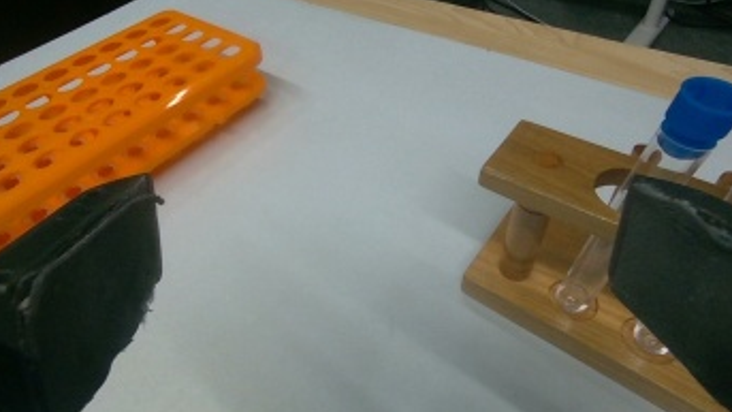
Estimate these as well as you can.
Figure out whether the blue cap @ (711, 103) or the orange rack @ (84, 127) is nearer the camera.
blue cap
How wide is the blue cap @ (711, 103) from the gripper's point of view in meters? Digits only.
0.016
